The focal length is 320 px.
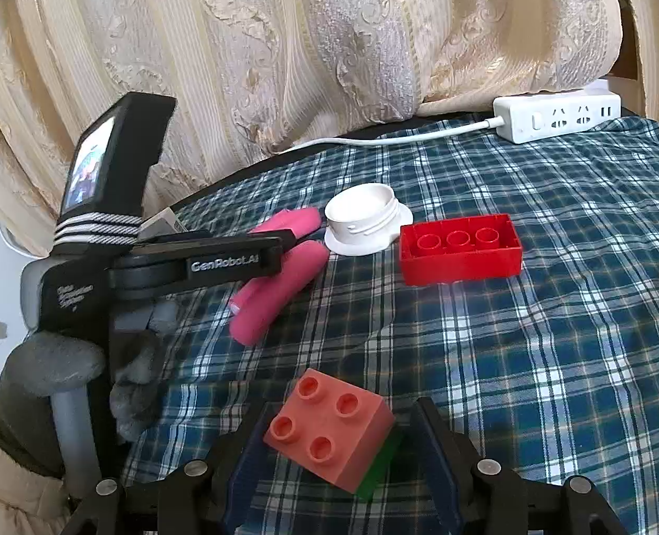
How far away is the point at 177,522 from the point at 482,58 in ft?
1.452

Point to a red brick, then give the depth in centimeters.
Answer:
[461,248], 15.5 centimeters

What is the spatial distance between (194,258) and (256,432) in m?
0.082

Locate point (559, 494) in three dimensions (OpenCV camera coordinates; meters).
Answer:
(0.061, 0.057, 0.053)

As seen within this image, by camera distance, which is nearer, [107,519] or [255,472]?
[107,519]

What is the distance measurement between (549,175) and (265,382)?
0.253 metres

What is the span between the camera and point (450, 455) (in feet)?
0.238

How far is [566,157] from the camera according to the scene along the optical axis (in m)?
0.223

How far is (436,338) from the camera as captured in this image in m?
0.143

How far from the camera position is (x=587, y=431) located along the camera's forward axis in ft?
0.272

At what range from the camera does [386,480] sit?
0.102 meters

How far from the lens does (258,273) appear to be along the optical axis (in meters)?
0.160

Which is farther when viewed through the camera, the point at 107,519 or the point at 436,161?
the point at 436,161

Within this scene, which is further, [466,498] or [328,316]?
[328,316]

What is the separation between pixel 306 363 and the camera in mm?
160

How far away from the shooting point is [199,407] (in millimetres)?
162

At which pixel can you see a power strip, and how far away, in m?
(558,109), 0.239 m

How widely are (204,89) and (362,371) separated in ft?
1.349

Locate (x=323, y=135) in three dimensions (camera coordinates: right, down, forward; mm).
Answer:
(-9, -180, 412)

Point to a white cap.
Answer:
(367, 225)
